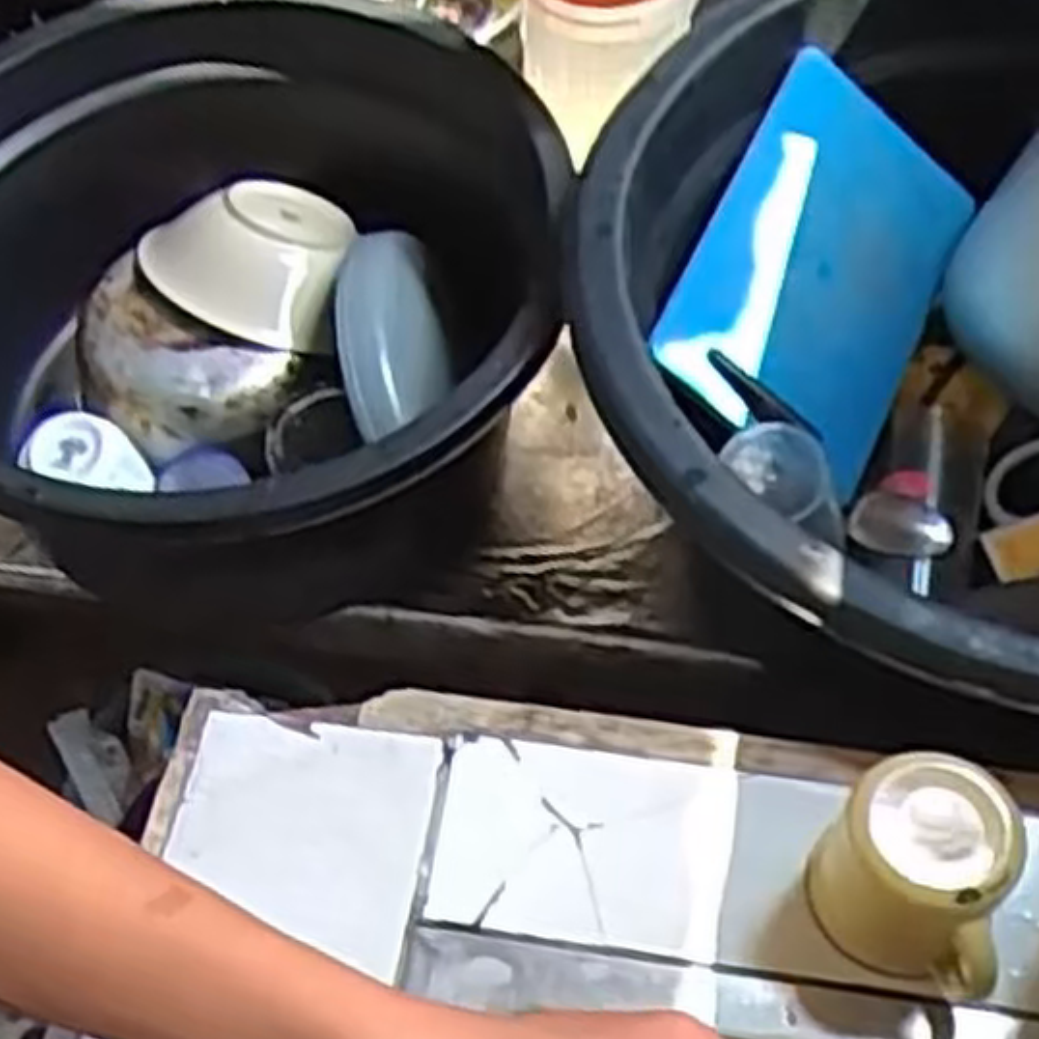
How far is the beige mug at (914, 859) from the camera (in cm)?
57.6
